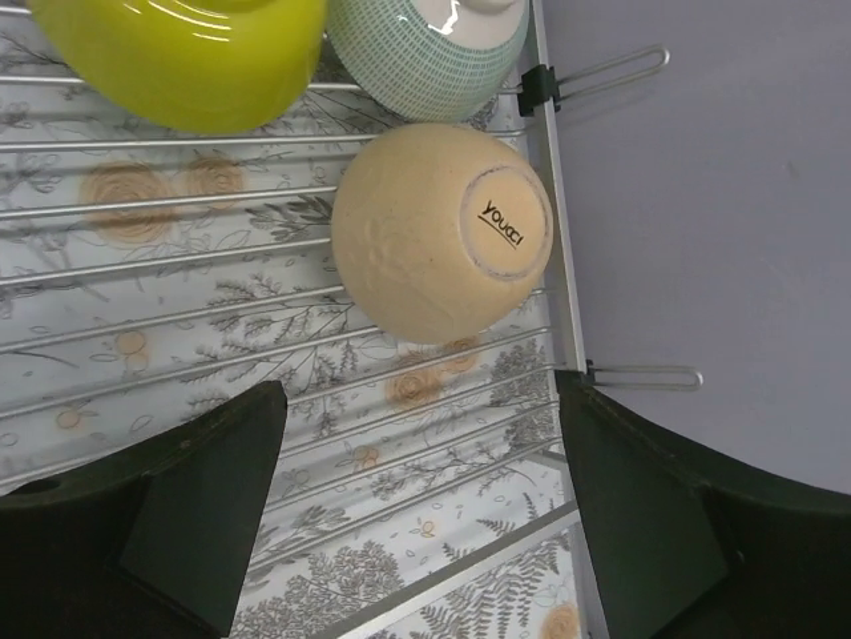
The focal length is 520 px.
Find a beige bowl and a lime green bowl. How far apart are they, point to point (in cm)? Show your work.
Beige bowl: pixel (442, 226), depth ≈ 20.9 cm
Lime green bowl: pixel (193, 65), depth ≈ 17.7 cm
Difference across the image ≈ 9.9 cm
Depth difference = 20.9 - 17.7 = 3.2 cm
Total distance = √(difference across the image² + depth difference²) = √(9.9² + 3.2²) = 10.4 cm
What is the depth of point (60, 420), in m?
0.230
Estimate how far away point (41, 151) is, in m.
0.223
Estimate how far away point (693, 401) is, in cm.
32.9
